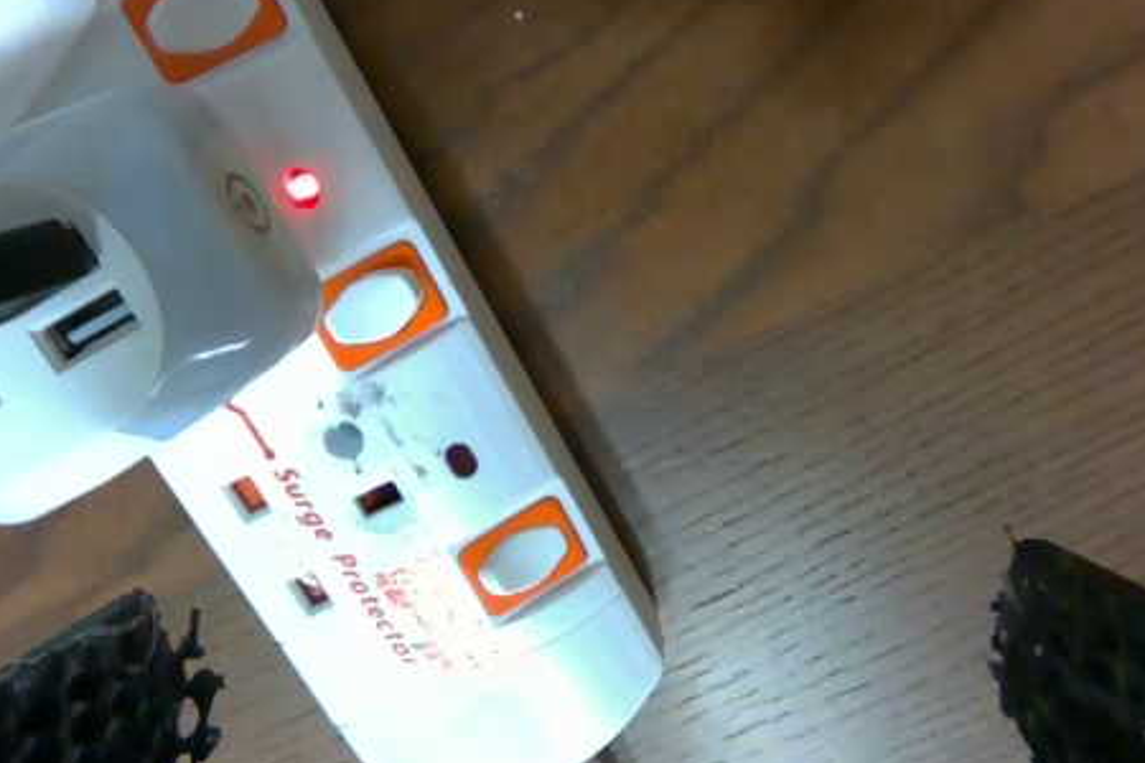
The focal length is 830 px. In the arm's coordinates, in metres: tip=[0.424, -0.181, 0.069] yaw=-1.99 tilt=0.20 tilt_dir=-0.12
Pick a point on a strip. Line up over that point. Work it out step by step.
Strip: pixel (436, 469)
Where the gripper would land: (577, 413)
Offset right in the picture ≈ -0.024 m
Offset up in the picture ≈ -0.002 m
Picture right, in the arm's axes = (cos(yaw), sin(yaw)) = (cos(-1.99), sin(-1.99)) = (-0.407, -0.913)
Picture up, in the arm's axes = (-sin(yaw), cos(yaw)) = (0.913, -0.407)
Move = offset right * picture right + offset up * picture up = -0.024 * (-0.407, -0.913) + (-0.002) * (0.913, -0.407) = (0.008, 0.023) m
New position = tip + move = (0.424, -0.181) + (0.008, 0.023) = (0.432, -0.158) m
Length of the move = sqrt(0.008^2 + 0.023^2) = 0.024 m
Lined up to begin with (within 0.02 m)? 0.024 >= 0.02, so no
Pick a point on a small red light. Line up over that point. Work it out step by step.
Small red light: pixel (298, 189)
Where the gripper would land: (577, 413)
Offset right in the picture ≈ -0.047 m
Offset up in the picture ≈ 0.048 m
Picture right, in the arm's axes = (cos(yaw), sin(yaw)) = (cos(-1.99), sin(-1.99)) = (-0.407, -0.913)
Picture up, in the arm's axes = (-sin(yaw), cos(yaw)) = (0.913, -0.407)
Move = offset right * picture right + offset up * picture up = -0.047 * (-0.407, -0.913) + 0.048 * (0.913, -0.407) = (0.063, 0.023) m
New position = tip + move = (0.424, -0.181) + (0.063, 0.023) = (0.487, -0.158) m
Length of the move = sqrt(0.063^2 + 0.023^2) = 0.067 m
Lined up to begin with (within 0.02 m)? 0.067 >= 0.02, so no
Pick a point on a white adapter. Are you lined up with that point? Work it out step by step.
White adapter: pixel (80, 367)
Where the gripper would land: (577, 413)
Offset right in the picture ≈ -0.065 m
Offset up in the picture ≈ 0.026 m
Picture right, in the arm's axes = (cos(yaw), sin(yaw)) = (cos(-1.99), sin(-1.99)) = (-0.407, -0.913)
Picture up, in the arm's axes = (-sin(yaw), cos(yaw)) = (0.913, -0.407)
Move = offset right * picture right + offset up * picture up = -0.065 * (-0.407, -0.913) + 0.026 * (0.913, -0.407) = (0.050, 0.049) m
New position = tip + move = (0.424, -0.181) + (0.050, 0.049) = (0.474, -0.132) m
Length of the move = sqrt(0.050^2 + 0.049^2) = 0.070 m
Lined up (within 0.02 m)? 0.070 >= 0.02, so no
